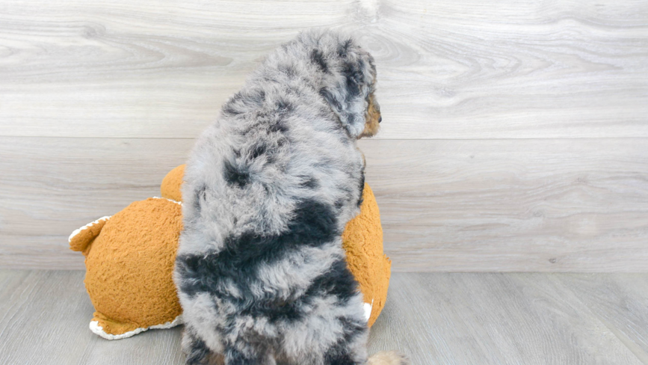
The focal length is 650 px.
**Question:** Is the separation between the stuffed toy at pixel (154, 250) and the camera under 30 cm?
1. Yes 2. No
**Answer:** 2

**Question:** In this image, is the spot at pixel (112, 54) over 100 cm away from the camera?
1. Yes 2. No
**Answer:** 2

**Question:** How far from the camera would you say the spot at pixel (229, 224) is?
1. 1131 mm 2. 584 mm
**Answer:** 2

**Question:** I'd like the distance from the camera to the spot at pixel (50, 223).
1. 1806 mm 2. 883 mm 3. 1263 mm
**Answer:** 2

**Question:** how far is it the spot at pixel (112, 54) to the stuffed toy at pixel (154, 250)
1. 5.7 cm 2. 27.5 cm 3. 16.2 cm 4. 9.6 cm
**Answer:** 2

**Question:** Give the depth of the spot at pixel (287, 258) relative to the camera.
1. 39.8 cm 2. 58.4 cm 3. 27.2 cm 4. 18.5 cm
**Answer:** 2

